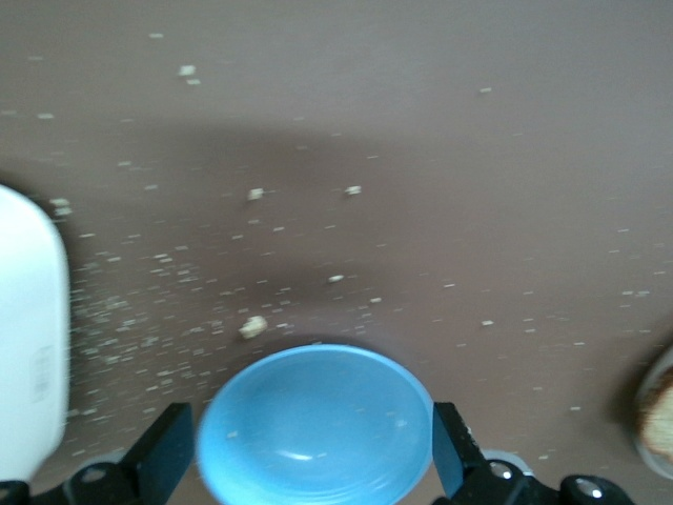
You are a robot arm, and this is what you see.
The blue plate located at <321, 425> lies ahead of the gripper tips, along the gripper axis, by 18 centimeters.
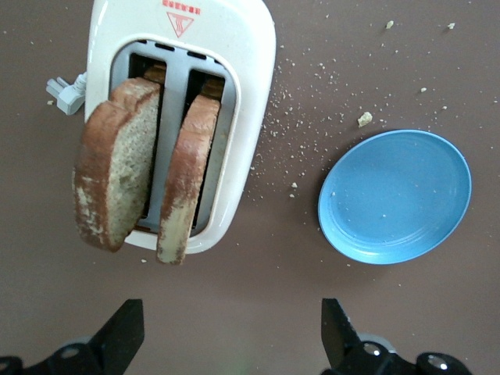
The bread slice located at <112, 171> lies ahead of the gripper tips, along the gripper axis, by 1 centimeter.
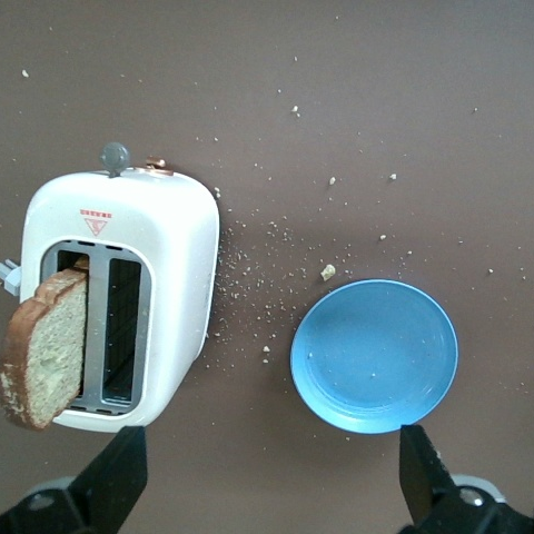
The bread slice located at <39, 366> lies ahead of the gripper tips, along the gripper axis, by 13 centimeters.
